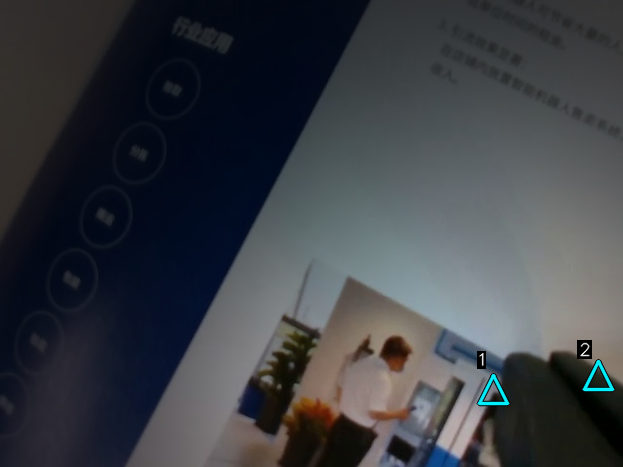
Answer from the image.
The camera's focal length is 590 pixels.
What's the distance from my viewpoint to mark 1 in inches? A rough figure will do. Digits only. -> 4
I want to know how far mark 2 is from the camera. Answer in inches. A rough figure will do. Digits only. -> 4
